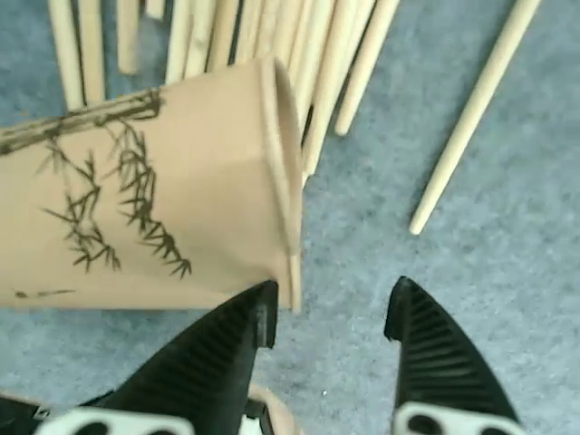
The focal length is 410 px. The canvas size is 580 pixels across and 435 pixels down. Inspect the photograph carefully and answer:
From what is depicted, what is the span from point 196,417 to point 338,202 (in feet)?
0.30

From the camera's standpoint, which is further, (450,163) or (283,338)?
(283,338)

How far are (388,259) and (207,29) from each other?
0.10m

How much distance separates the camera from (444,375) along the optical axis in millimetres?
87

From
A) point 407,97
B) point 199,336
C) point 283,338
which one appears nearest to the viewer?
point 199,336

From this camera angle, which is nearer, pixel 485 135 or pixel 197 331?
pixel 197 331

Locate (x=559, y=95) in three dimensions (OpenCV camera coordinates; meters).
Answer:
(0.082, -0.039, 0.129)

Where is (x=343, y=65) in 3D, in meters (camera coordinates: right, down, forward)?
(0.013, -0.046, 0.123)

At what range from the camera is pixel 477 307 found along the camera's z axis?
0.18m

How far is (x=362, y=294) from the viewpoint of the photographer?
174 mm

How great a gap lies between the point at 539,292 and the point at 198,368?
0.482ft

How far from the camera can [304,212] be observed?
15.4 centimetres

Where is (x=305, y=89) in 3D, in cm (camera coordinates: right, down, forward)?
(0.2, -4.0, 12.7)

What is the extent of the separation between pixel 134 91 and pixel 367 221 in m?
0.09

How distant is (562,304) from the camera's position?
175mm

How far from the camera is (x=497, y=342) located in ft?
0.61

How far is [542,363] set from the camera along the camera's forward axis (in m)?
0.20

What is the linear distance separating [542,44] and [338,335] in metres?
0.14

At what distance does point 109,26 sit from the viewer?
122 millimetres

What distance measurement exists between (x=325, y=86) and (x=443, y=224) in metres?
0.07

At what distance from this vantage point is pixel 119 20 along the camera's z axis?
118 mm

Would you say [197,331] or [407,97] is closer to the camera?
[197,331]

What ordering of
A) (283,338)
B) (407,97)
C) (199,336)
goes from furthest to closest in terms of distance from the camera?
(283,338) → (407,97) → (199,336)
